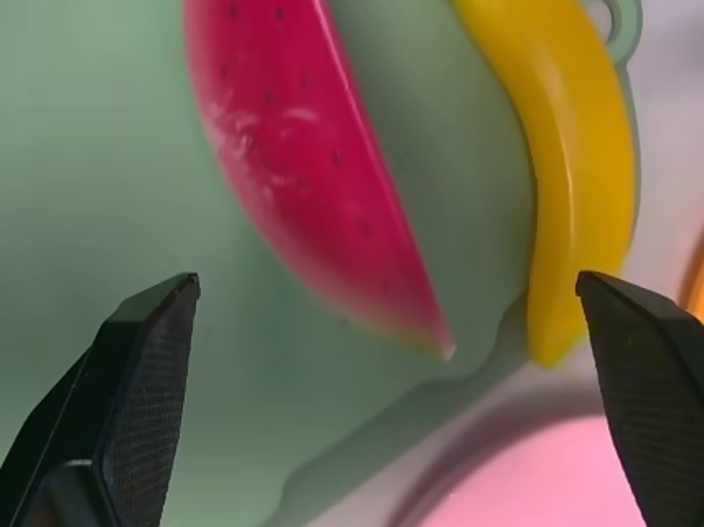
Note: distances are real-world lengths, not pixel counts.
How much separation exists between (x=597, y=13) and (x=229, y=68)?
151 millimetres

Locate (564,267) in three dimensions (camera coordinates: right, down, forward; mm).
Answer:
(74, 1, 229)

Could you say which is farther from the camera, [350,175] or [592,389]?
[592,389]

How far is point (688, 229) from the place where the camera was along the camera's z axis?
0.278m

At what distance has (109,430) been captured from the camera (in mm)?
81

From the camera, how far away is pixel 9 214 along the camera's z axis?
17.3 cm

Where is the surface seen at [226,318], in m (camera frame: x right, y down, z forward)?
(-0.039, 0.017, 0.202)

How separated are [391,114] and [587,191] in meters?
0.072

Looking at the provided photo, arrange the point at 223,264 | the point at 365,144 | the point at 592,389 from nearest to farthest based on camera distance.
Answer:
the point at 365,144
the point at 223,264
the point at 592,389

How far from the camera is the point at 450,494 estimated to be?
0.234 meters

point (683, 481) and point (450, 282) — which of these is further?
point (450, 282)

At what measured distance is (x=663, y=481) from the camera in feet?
0.306

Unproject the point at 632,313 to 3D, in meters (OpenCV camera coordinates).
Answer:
(0.045, 0.008, 0.105)

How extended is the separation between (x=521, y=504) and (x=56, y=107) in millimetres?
215

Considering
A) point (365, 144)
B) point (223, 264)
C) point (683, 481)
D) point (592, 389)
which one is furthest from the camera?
point (592, 389)

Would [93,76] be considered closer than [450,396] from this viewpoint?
Yes

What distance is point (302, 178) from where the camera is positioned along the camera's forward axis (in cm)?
16.1

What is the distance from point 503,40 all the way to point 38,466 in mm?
191

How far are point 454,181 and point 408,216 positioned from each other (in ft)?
0.068

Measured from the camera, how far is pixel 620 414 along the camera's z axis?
10.9 cm

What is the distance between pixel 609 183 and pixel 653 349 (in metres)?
0.137

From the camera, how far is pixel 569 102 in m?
0.217

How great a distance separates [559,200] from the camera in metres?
0.226
